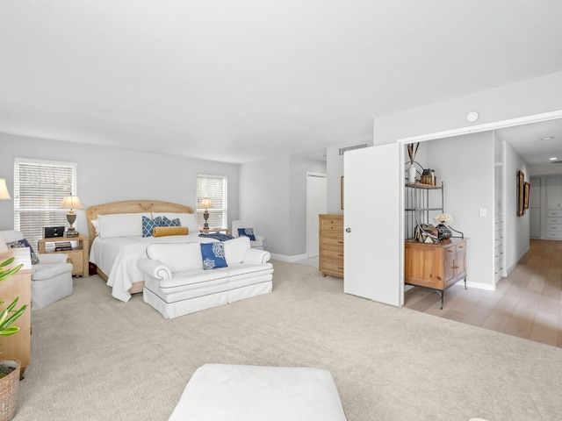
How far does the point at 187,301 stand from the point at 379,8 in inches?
127

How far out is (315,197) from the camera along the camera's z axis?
288 inches

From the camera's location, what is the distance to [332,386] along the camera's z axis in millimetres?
1483

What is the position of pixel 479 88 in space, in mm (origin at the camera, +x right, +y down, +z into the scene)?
(1986, -1229, 2977)

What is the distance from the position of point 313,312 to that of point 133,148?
4818 millimetres

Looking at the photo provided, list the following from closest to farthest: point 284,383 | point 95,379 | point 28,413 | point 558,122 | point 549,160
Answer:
1. point 284,383
2. point 28,413
3. point 95,379
4. point 558,122
5. point 549,160

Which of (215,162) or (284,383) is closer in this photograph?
(284,383)

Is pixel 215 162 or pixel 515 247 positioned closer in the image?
pixel 515 247

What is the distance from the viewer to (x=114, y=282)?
387 cm

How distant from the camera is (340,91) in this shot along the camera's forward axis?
3105 mm

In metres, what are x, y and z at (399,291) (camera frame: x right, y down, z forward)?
(1.45, 1.00, 3.65)

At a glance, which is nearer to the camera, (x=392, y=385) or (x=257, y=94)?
(x=392, y=385)

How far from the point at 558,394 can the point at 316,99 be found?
317cm

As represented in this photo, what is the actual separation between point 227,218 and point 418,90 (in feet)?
18.7

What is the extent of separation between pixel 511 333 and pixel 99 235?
609 cm

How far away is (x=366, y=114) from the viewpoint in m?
3.86

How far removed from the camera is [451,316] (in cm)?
337

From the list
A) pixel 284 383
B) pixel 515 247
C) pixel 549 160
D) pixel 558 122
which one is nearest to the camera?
pixel 284 383

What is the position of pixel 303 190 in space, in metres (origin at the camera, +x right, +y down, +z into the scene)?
(0.53, -0.47, 6.99)

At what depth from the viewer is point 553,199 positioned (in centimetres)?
996

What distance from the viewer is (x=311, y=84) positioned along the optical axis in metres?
2.92

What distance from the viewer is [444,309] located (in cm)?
360

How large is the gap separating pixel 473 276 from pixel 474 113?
8.57 ft
